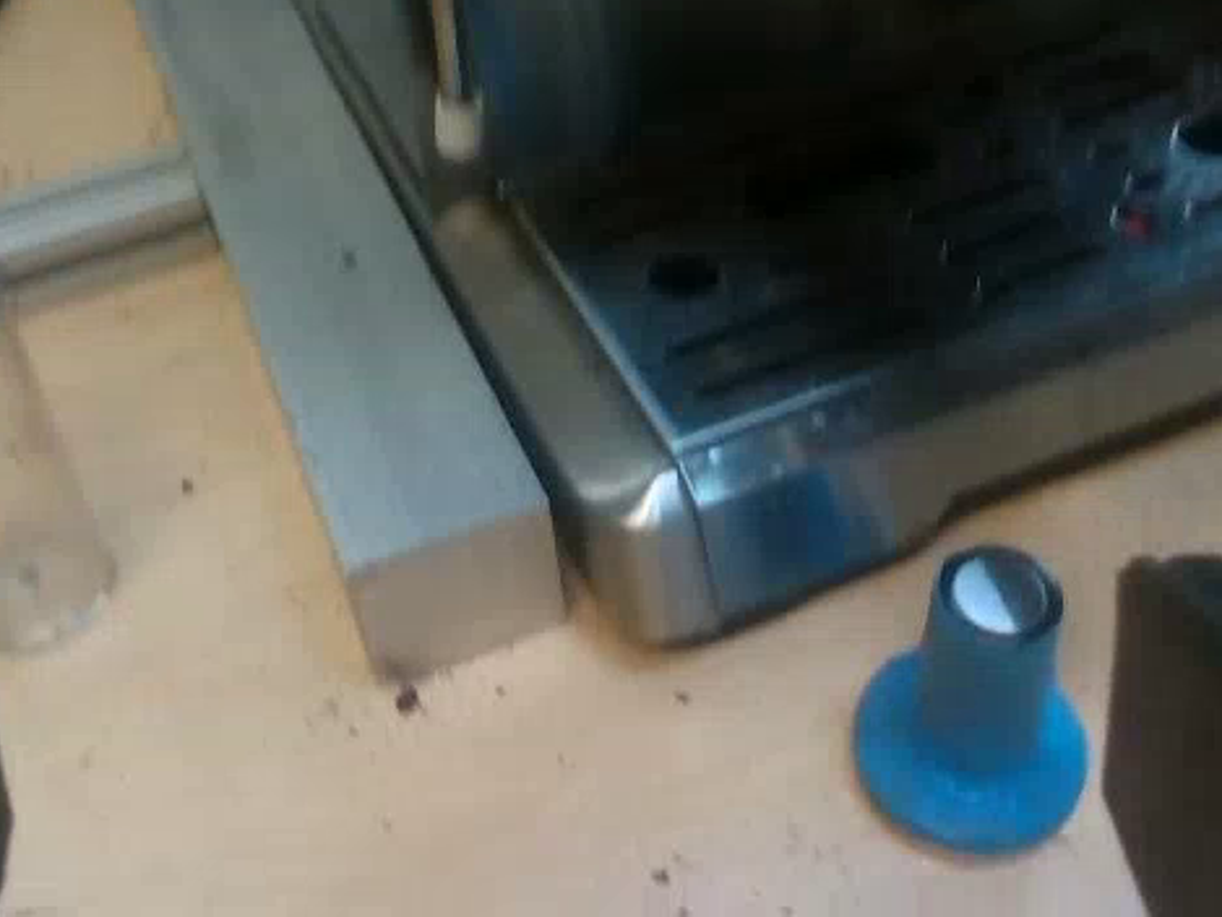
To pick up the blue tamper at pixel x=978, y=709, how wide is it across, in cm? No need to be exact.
The width of the blue tamper at pixel x=978, y=709 is 5 cm.
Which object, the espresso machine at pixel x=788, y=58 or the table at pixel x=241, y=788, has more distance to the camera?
Comparing how far the espresso machine at pixel x=788, y=58 and the table at pixel x=241, y=788 are from the camera, the farther is the espresso machine.
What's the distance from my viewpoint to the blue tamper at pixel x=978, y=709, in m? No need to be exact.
The range from the camera to the blue tamper at pixel x=978, y=709 is 0.33 m.
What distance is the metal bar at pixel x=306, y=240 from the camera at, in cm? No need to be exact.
The range from the camera to the metal bar at pixel x=306, y=240 is 45 cm.
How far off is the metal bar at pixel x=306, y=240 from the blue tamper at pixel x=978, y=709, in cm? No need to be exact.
distance from the blue tamper at pixel x=978, y=709 to the metal bar at pixel x=306, y=240 is roughly 22 cm
